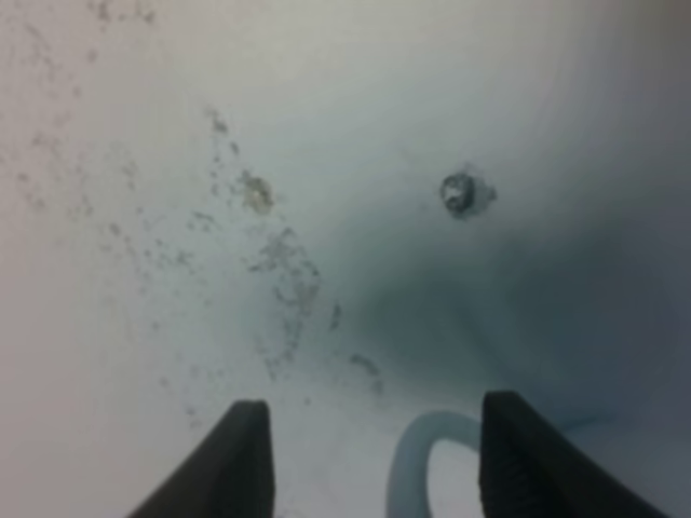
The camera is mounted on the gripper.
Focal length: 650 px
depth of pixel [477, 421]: 6.8 inches.
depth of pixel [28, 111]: 6.4 inches.
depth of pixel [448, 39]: 5.5 inches.
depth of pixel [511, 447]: 4.3 inches.
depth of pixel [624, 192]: 5.8 inches.
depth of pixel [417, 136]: 5.9 inches.
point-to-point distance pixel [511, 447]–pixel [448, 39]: 3.3 inches.
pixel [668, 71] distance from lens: 5.4 inches.
